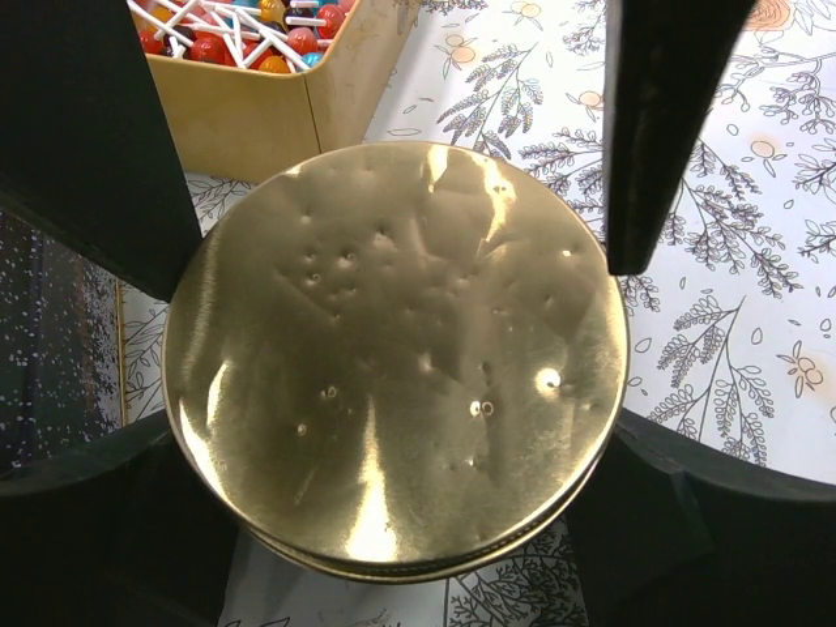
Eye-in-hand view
- At which pixel can you see a round gold lid, and how far away, in centimeters? Format: JSON
- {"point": [399, 359], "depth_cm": 8.6}
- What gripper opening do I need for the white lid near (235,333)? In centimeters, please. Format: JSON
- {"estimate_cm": null}
